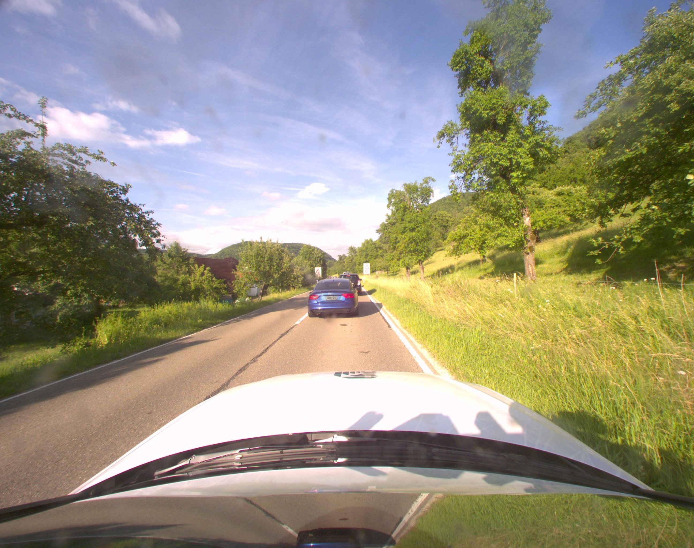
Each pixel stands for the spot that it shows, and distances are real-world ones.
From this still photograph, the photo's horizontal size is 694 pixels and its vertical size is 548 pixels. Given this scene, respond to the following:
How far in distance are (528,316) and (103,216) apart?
11365 mm

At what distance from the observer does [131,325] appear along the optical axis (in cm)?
1215

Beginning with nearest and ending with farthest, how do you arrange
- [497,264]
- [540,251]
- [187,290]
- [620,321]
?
1. [620,321]
2. [540,251]
3. [497,264]
4. [187,290]

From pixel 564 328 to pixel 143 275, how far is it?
70.2ft

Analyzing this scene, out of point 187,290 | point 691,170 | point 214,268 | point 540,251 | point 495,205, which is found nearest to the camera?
point 691,170

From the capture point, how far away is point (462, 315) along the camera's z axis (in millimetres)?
6679

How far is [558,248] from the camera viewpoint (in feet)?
44.1

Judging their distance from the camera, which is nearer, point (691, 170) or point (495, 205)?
point (691, 170)

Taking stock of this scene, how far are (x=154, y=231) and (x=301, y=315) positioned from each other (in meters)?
5.42

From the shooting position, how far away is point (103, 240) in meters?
7.95

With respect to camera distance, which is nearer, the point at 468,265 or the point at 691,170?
the point at 691,170

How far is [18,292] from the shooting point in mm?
6895

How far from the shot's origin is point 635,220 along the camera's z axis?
605 cm

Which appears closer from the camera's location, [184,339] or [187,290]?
[184,339]

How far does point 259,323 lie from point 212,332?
1452 millimetres

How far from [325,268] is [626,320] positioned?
185ft

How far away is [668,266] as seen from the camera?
7.26 metres

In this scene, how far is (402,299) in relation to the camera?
38.7 feet

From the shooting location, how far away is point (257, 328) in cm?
800

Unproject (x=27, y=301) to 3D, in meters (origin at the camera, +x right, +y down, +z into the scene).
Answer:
(-8.20, 0.73, 6.56)

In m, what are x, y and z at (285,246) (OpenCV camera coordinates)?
(-7.14, -2.72, 28.06)

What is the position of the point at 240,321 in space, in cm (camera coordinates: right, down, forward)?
(-412, 177, 955)

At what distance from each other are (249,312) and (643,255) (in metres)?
15.1
